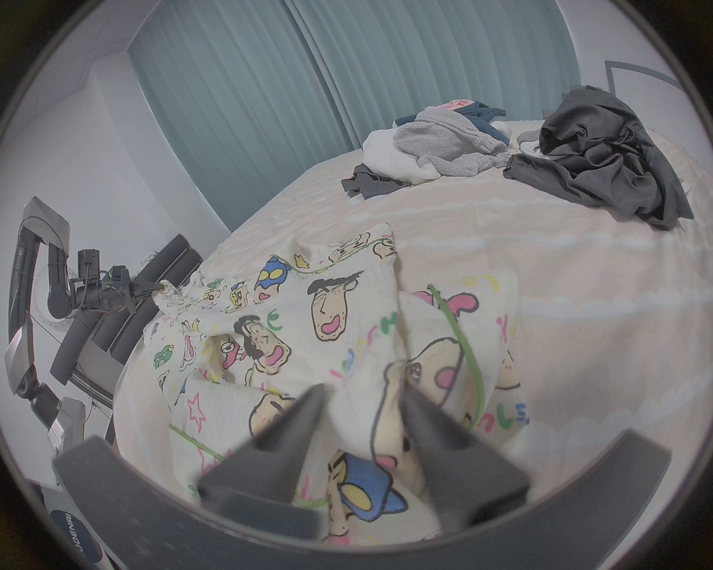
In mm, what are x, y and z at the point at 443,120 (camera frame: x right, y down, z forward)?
(154, -291, 257)

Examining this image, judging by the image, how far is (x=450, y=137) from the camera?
0.265 meters

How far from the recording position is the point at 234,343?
0.581 feet

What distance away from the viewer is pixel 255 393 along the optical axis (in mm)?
100

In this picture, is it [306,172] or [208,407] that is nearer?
[208,407]

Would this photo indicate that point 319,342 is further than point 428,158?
No

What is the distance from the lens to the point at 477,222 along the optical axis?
6.86 inches

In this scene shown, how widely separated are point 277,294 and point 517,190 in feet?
1.024

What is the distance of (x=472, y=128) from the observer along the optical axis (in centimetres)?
24.6

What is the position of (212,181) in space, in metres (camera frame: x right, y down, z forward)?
(-1.382, -1.001, 1.447)

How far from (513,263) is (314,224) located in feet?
0.941

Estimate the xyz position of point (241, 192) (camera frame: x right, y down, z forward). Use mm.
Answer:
(-1084, -879, 1552)

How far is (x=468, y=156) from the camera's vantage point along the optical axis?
267 mm

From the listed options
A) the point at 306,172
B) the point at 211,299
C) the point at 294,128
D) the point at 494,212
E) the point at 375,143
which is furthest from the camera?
the point at 294,128

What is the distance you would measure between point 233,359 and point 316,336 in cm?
11.1

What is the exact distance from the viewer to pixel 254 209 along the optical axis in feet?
5.576

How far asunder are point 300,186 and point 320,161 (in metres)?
0.786

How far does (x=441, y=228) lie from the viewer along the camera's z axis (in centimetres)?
18.7

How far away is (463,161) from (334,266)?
29.4cm

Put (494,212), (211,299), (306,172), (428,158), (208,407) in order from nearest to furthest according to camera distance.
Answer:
(208,407) < (494,212) < (211,299) < (428,158) < (306,172)

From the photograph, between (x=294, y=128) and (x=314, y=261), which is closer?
(x=314, y=261)

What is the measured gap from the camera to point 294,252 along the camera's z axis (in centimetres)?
21.1

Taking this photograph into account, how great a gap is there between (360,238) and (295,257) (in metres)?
0.077
